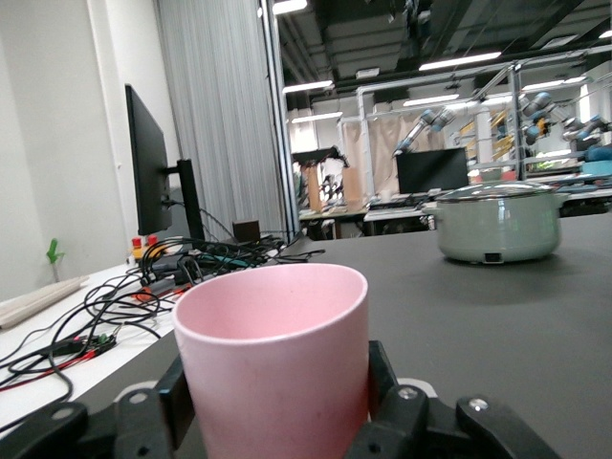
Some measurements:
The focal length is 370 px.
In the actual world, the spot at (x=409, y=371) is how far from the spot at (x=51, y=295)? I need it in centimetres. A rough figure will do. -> 92
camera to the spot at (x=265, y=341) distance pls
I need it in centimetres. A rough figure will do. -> 10
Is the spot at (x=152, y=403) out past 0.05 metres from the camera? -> yes
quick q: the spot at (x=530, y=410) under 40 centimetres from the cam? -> yes
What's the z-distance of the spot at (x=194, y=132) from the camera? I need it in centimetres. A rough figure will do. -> 269
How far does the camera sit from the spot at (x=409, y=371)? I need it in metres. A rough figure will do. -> 0.37
